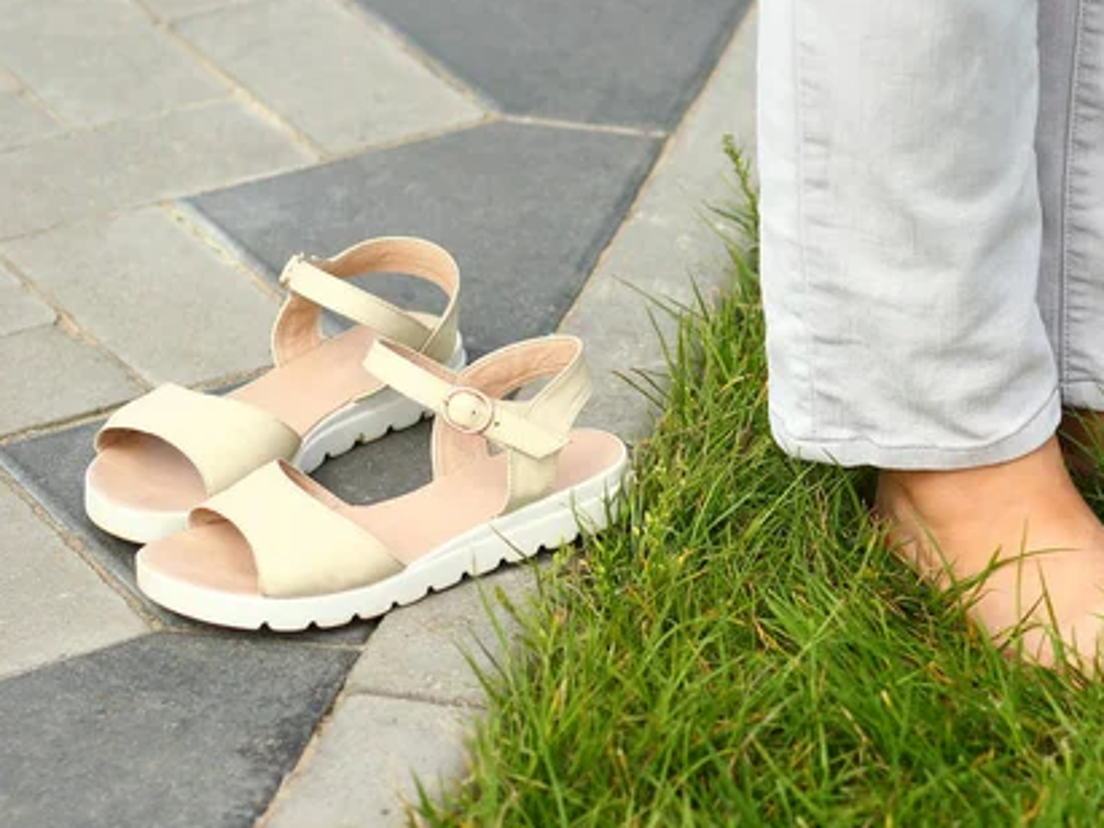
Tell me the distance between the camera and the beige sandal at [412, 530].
About 1.47 meters from the camera.

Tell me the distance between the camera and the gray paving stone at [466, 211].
About 1.78 meters from the camera.

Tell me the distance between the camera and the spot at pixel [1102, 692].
About 1.34 meters from the camera.

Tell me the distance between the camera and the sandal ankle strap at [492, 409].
About 1.44 meters from the camera.

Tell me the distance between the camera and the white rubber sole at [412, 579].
About 1.43 meters from the camera.

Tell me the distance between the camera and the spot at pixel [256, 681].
About 1.39 meters from the camera.

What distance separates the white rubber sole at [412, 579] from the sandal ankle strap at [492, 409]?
The distance is about 0.09 meters.

